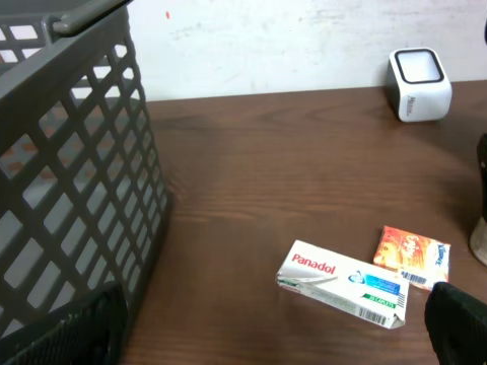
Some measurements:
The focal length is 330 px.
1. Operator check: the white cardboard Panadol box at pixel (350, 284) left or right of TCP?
Going by the photo, right.
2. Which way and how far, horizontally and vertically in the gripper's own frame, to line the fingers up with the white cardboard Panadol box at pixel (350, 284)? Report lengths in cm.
Move the gripper 7.6 cm to the right and 16.6 cm down.
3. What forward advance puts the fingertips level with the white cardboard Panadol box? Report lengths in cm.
About 18.2 cm along the axis.
